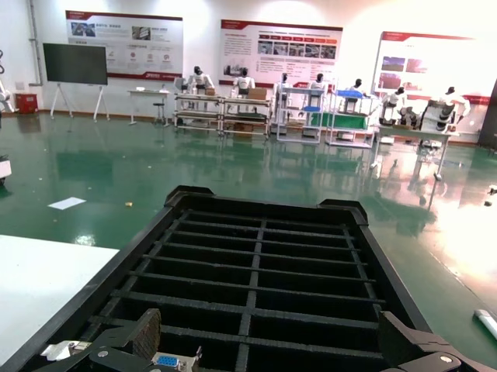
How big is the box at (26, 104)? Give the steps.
True size ≈ 39.2 cm
Edge pixels: (26, 94), (26, 113)
Size in pixels = 113 - 94 = 19 px
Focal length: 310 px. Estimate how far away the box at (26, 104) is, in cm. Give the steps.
Depth = focal length · true size / size in pixels = 310 · 39.2 / 19 = 639.6 cm
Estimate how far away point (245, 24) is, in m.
5.834
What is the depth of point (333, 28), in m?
5.657
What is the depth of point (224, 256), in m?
0.425
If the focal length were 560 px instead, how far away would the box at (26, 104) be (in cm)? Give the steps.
Depth = focal length · true size / size in pixels = 560 · 39.2 / 19 = 1155.4 cm
